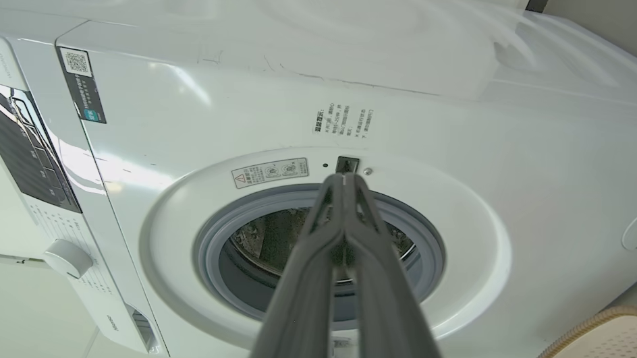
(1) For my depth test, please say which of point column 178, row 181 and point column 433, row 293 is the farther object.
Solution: point column 433, row 293
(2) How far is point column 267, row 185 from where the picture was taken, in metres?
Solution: 0.363
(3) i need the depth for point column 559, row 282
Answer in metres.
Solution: 0.439
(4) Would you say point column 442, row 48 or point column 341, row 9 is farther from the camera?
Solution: point column 341, row 9
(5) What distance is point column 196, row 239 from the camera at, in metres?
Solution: 0.428
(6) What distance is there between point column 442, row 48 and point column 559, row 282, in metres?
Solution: 0.359
